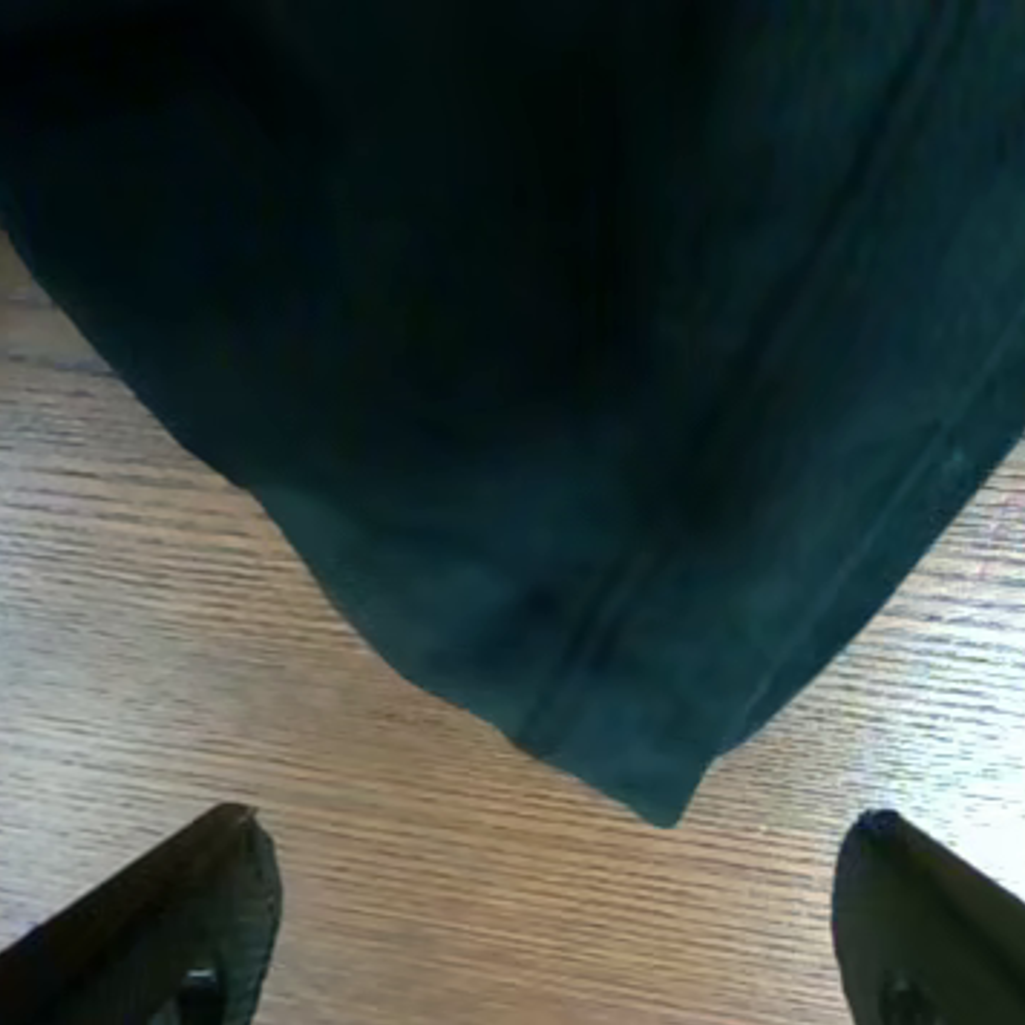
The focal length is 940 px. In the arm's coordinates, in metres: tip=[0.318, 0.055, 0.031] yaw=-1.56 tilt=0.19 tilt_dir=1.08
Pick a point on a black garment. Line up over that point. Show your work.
Black garment: at (608, 289)
Where the gripper would land: (597, 684)
Offset right in the image ≈ 0.001 m
Offset up in the image ≈ 0.053 m
Image right, in the arm's axes = (cos(yaw), sin(yaw)) = (cos(-1.56), sin(-1.56)) = (0.011, -1.000)
Image up, in the arm's axes = (-sin(yaw), cos(yaw)) = (1.000, 0.011)
Move = offset right × image right + offset up × image up = 0.001 × (0.011, -1.000) + 0.053 × (1.000, 0.011) = (0.053, 0.000) m
Goal = tip + move = (0.318, 0.055) + (0.053, 0.000) = (0.371, 0.055) m
Length of the move = √(0.053² + 0.000²) = 0.053 m
Lined up to begin with (within 0.02 m)? 0.053 ≥ 0.02, so no
